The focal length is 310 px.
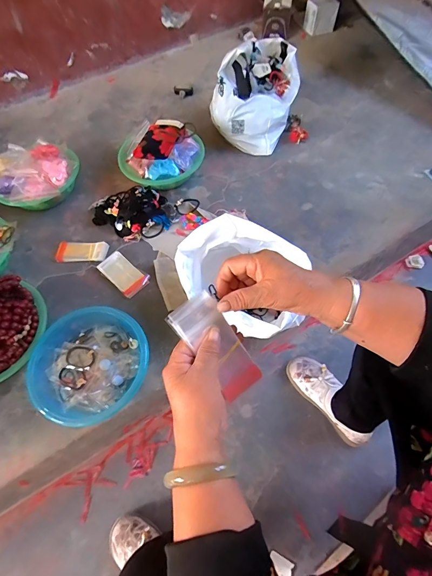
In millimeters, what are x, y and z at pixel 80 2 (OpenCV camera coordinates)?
(-469, -988, 1084)

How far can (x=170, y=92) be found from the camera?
3.831ft

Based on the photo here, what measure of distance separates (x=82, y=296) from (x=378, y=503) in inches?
32.38

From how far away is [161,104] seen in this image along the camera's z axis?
1.154m

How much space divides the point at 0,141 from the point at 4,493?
1.086 m

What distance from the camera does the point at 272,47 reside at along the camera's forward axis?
100.3 cm

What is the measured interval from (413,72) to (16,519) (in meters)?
1.718

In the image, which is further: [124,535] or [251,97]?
[251,97]

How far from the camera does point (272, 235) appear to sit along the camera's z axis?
625 mm

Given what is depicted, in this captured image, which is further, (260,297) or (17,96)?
(17,96)

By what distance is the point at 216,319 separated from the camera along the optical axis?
360mm

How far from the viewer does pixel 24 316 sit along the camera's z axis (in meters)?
0.639

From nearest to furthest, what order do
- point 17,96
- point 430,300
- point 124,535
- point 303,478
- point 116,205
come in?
1. point 430,300
2. point 124,535
3. point 303,478
4. point 116,205
5. point 17,96

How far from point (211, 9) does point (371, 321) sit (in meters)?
1.629

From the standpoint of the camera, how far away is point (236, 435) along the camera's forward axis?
0.765 meters

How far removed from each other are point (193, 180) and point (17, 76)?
31.43 inches

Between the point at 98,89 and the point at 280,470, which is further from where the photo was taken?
the point at 98,89

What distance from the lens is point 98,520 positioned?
0.692 m

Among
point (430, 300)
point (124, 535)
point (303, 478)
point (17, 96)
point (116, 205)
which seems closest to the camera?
point (430, 300)

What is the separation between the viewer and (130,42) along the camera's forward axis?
124.7cm

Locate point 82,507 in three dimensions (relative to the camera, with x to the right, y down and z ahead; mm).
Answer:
(-302, 496, 708)

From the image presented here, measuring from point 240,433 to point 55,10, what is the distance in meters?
1.463

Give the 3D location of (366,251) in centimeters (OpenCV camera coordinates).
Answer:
(38.8, -9.4, 80.3)
